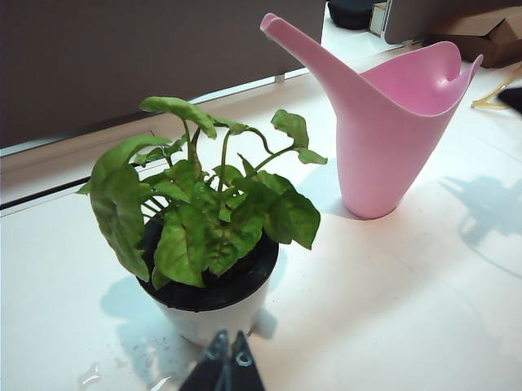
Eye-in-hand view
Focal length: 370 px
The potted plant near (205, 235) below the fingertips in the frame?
No.
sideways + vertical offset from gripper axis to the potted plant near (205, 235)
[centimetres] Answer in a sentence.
To center the potted plant near (205, 235) on the tool axis, the gripper moves 3.5 cm to the left and 6.6 cm down.
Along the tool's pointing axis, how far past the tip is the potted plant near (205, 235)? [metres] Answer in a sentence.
The fingertips would draw even with the potted plant near (205, 235) after a forward move of 0.142 m.
